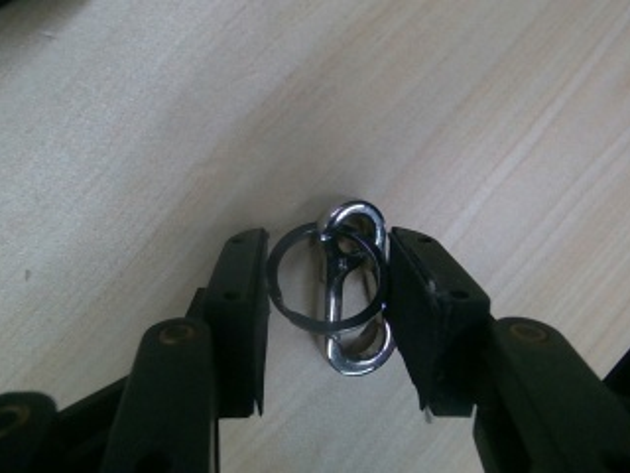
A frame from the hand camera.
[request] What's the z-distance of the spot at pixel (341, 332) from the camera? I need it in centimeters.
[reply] The spot at pixel (341, 332) sits about 9 centimeters away.
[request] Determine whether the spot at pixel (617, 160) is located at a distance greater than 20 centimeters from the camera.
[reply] no
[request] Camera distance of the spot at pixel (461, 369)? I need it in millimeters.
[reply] The camera is 77 millimeters from the spot at pixel (461, 369).
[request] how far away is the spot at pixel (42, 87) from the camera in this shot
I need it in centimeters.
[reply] I'd say 9 centimeters.
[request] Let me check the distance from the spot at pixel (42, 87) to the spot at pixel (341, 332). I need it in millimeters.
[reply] approx 85 millimeters
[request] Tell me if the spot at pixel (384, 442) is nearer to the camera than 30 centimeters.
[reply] yes
